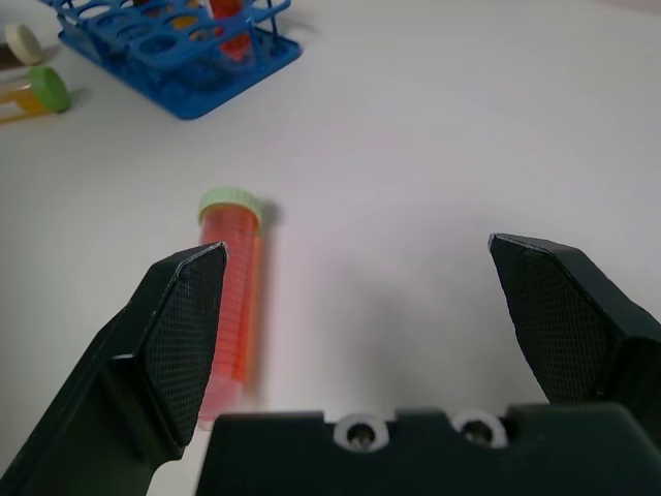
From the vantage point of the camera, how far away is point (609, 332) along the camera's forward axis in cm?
6.1

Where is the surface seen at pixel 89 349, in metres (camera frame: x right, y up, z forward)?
(-0.036, -0.016, 0.062)

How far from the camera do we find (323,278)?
19.9 cm

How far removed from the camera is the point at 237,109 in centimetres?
30.1

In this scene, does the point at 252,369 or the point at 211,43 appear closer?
the point at 252,369

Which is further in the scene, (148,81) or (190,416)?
(148,81)

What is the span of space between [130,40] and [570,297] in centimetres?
33.9

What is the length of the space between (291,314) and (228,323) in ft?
0.10

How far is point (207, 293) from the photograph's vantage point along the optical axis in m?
0.09

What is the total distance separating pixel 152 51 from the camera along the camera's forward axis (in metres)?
0.29

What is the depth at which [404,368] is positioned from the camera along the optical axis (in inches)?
6.53

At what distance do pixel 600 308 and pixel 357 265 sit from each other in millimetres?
140

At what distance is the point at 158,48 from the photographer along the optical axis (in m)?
0.30

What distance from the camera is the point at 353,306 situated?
18.7 cm

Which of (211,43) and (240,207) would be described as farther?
(211,43)

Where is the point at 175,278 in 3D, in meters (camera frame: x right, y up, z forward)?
(-0.027, -0.006, 0.074)

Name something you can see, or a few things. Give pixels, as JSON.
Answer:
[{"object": "red tube", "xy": [229, 295]}]

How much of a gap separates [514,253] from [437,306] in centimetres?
9.2
